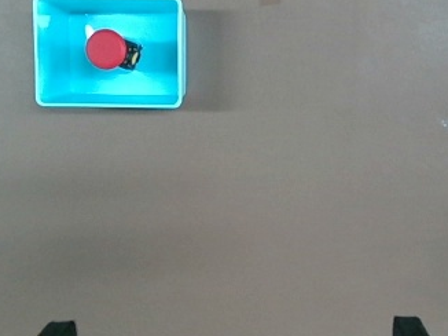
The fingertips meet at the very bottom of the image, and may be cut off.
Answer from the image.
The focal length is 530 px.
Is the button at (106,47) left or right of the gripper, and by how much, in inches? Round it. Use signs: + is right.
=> -6
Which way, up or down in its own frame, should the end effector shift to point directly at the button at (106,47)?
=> up
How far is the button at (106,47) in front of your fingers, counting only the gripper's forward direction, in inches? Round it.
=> 14
